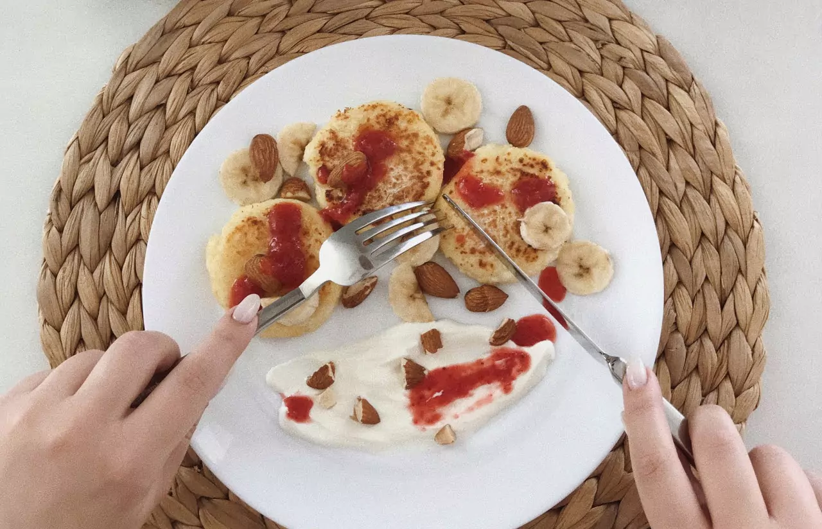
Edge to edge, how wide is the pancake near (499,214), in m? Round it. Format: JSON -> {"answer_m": 0.07}
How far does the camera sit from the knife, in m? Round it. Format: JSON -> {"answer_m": 0.38}
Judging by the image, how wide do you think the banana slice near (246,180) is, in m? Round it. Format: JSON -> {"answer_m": 0.03}
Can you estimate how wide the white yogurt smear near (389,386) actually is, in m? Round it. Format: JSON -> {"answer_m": 0.06}
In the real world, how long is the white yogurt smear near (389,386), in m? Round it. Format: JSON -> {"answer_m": 0.14}
